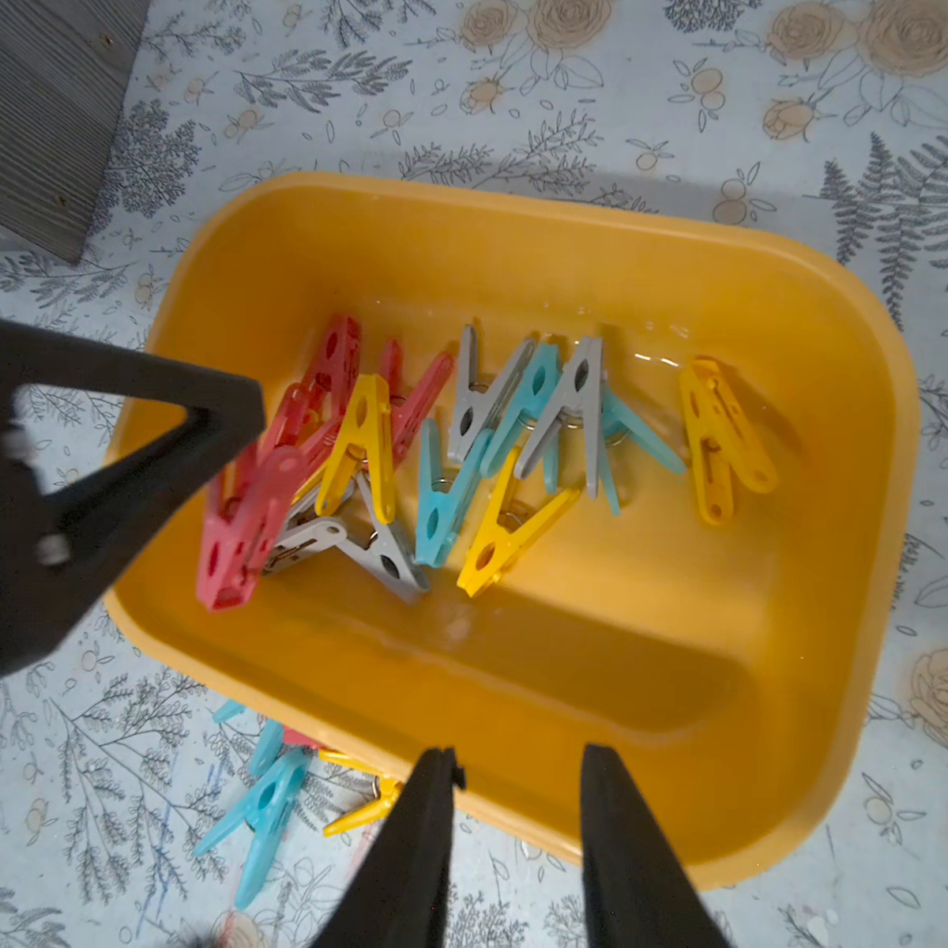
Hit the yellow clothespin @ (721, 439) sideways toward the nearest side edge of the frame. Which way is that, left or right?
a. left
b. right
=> b
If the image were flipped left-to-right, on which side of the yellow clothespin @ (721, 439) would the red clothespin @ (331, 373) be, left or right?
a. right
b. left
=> a
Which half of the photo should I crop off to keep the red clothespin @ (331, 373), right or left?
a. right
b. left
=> a
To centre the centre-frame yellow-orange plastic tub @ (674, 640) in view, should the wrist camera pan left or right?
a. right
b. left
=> a
